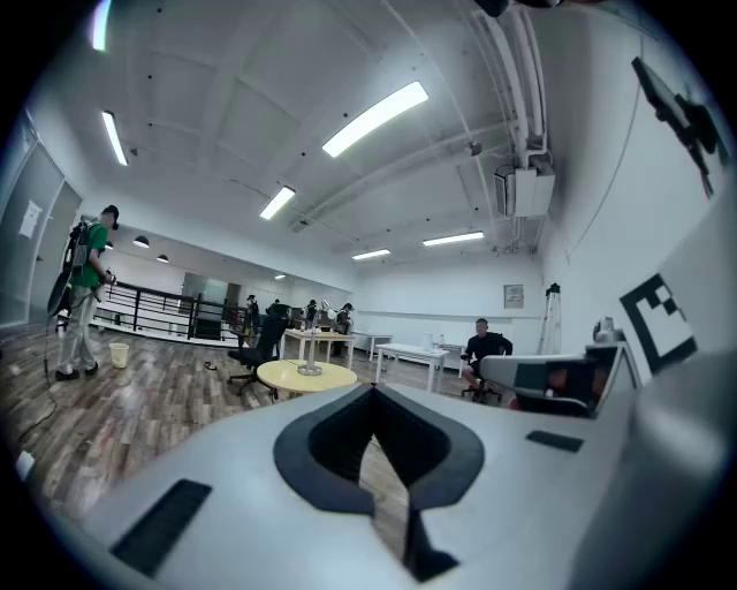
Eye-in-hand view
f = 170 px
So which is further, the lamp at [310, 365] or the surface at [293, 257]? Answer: surface at [293, 257]
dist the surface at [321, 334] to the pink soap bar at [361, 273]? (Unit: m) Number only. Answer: no pink soap bar in view
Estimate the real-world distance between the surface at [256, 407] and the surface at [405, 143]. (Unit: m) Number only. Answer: 3.90
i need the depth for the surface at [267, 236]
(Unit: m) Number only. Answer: 4.12
